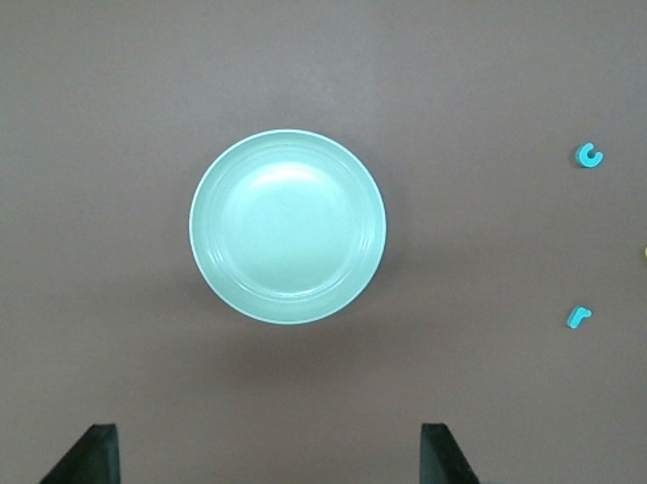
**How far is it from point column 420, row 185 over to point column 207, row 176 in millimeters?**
220 millimetres

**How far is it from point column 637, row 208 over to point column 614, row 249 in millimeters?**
49 millimetres

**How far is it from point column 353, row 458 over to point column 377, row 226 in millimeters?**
266 millimetres

